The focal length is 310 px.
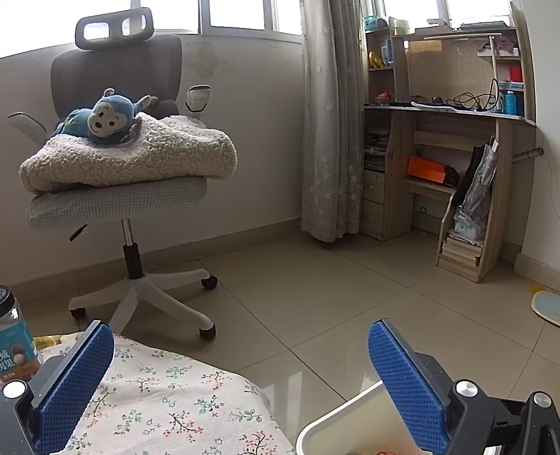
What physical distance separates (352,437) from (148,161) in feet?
2.229

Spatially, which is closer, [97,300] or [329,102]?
[97,300]

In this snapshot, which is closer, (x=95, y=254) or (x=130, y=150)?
(x=130, y=150)

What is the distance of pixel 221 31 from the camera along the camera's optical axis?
49.92 inches

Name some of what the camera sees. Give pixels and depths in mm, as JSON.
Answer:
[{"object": "white bin", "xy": [323, 429], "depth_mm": 361}, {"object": "worktop", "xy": [190, 454], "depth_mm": 305}]

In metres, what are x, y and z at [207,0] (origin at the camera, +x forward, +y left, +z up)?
(1.176, 0.307, 1.079)

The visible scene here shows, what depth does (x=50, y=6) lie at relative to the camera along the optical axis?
32.23 inches

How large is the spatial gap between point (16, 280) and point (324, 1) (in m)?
1.882

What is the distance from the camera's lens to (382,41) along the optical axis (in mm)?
1645

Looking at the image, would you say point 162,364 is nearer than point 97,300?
Yes

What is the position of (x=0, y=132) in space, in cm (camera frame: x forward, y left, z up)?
(83.7, 109.2, 40.0)

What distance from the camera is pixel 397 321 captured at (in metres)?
0.997

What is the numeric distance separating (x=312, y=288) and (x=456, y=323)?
0.576 m

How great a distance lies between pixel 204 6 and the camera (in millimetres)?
1182

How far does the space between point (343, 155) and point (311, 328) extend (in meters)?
0.847

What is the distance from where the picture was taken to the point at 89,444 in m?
0.288

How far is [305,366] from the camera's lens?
0.818 metres

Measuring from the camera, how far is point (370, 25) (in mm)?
1598
